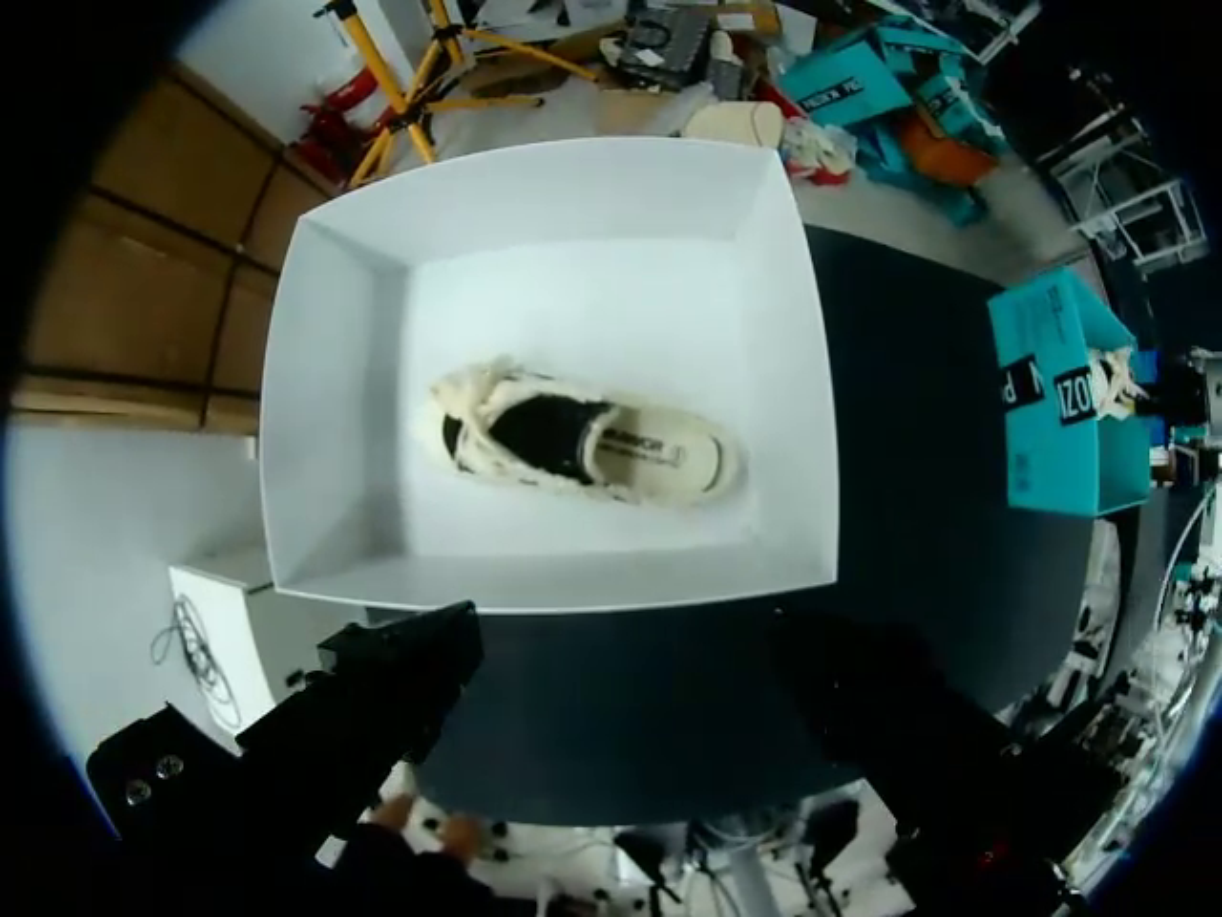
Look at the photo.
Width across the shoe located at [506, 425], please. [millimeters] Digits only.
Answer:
73
